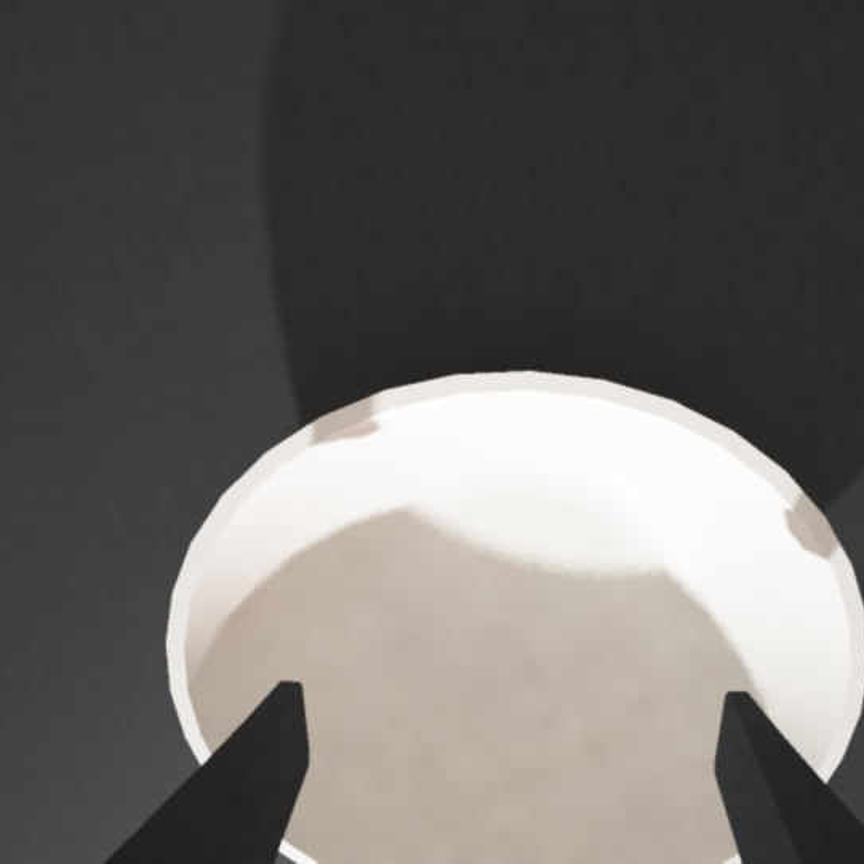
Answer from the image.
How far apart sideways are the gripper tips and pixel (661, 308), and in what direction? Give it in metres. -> 0.028 to the right
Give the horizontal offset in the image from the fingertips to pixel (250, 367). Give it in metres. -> 0.053 to the left
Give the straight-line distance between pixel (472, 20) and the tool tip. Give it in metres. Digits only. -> 0.118
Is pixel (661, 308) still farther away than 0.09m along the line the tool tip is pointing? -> No.
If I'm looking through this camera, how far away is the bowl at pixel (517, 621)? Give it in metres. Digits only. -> 0.152
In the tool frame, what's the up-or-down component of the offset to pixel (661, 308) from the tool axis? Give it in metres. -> 0.063 up
